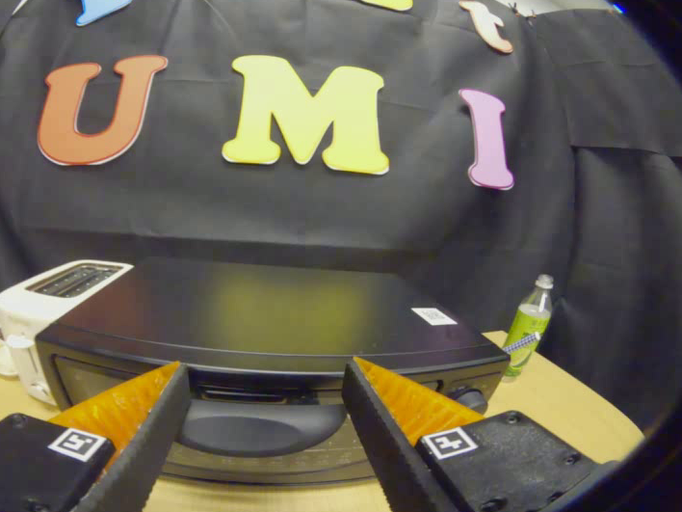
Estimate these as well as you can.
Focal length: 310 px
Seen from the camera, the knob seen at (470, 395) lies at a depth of 18 cm.
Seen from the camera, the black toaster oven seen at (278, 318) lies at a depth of 22 cm.
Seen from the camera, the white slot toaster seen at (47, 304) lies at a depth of 19 cm.
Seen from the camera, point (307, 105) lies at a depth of 56 cm.
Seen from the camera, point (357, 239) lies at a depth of 60 cm.
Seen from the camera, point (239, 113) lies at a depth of 52 cm.
